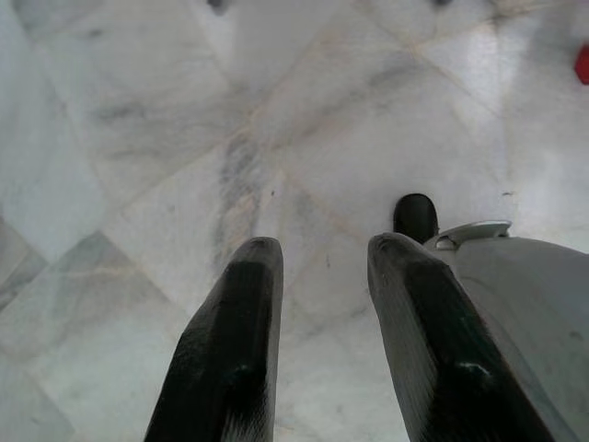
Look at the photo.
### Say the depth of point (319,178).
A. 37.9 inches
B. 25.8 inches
B

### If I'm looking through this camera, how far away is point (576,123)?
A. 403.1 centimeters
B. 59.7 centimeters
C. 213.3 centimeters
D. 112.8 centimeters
B

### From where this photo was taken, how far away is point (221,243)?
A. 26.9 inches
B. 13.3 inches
A

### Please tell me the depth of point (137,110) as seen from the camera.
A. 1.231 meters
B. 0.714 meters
B

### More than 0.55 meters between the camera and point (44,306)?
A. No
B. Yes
B

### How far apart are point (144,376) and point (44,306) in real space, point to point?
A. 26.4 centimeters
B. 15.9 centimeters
A

